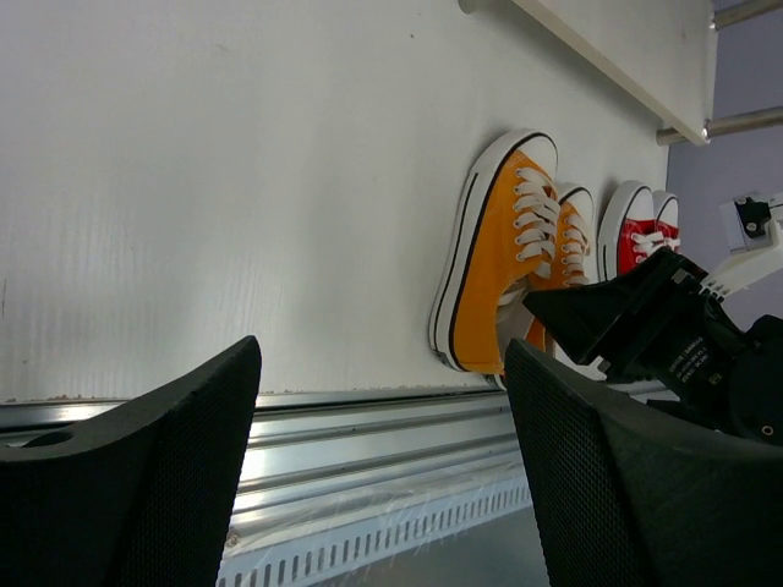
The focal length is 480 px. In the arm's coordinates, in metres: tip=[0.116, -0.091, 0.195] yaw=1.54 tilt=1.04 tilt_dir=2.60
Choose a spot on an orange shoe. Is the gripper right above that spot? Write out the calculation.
Orange shoe: pixel (507, 214)
Spot straight below the gripper: (186, 321)
Error right in the image: about 0.260 m
Error up in the image: about 0.085 m
Image right, in the arm's axes = (cos(yaw), sin(yaw)) = (cos(1.54), sin(1.54)) = (0.031, 1.000)
Image up, in the arm's axes = (-sin(yaw), cos(yaw)) = (-1.000, 0.031)
Move = error right * image right + error up * image up = 0.260 * (0.031, 1.000) + 0.085 * (-1.000, 0.031) = (-0.077, 0.263) m
Goal = tip + move = (0.116, -0.091) + (-0.077, 0.263) = (0.039, 0.172) m
Length of the move = sqrt((-0.077)^2 + 0.263^2) = 0.274 m
Lined up (within 0.02 m)? 0.274 >= 0.02, so no
